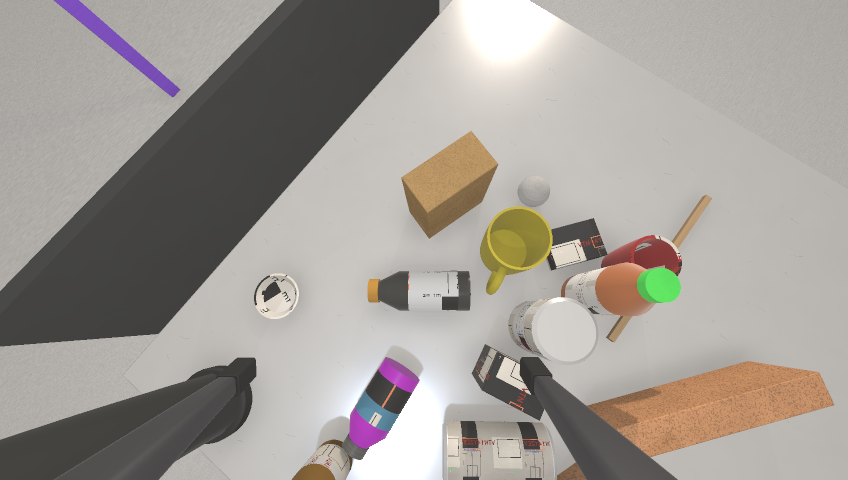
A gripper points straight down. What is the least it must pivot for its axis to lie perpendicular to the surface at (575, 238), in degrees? about 0°
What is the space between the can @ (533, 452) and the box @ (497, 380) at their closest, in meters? about 0.02m
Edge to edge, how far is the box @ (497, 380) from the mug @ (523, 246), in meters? about 0.06m
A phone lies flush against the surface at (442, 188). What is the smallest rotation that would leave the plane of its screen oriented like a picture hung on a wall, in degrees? about 90°
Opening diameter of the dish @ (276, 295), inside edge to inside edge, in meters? about 0.06m
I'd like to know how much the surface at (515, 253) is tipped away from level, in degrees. about 0°
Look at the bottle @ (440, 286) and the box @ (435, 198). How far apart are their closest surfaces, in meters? about 0.05m
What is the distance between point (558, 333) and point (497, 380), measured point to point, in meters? about 0.08m
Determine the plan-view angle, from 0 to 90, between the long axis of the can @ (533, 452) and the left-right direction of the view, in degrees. about 1°
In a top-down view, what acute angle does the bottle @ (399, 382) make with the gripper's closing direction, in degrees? about 58°
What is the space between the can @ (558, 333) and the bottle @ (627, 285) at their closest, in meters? about 0.02m
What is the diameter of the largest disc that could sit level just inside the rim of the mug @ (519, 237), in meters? about 0.07m
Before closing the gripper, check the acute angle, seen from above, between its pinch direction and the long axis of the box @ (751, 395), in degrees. about 15°
